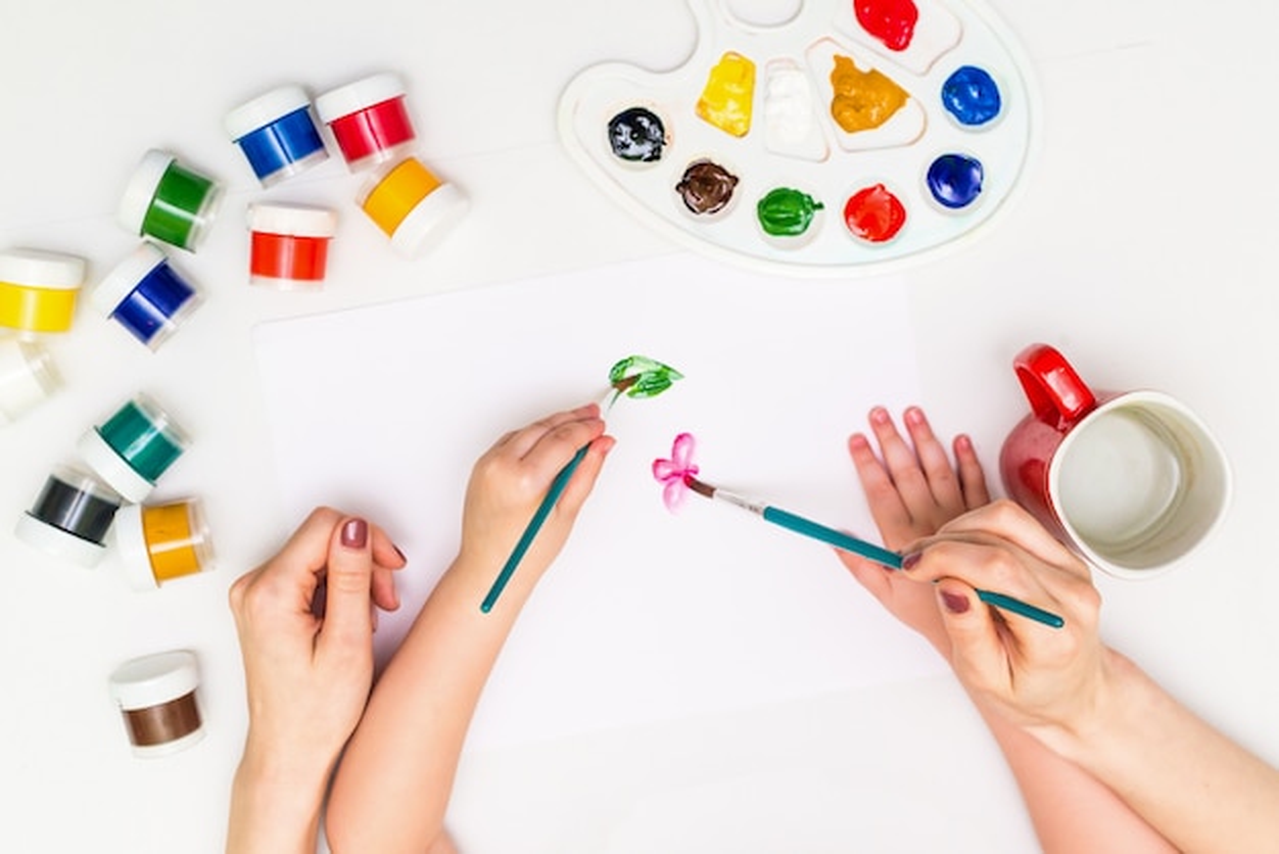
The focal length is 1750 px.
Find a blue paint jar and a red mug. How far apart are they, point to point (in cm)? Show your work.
Blue paint jar: at (146, 295), depth: about 74.6 cm
Red mug: at (1112, 468), depth: about 74.5 cm
Offset across the image: about 41.9 cm
Depth offset = 74.6 - 74.5 = 0.1 cm
Total distance = sqrt(offset across the image^2 + depth offset^2) = sqrt(41.9^2 + 0.1^2) = 41.9 cm
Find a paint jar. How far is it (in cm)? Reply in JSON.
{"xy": [133, 448], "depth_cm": 75.3}
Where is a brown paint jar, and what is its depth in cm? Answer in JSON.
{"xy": [160, 701], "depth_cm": 75.2}
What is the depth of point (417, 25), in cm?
77.1
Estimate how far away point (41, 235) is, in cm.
76.7
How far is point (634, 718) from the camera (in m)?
0.775
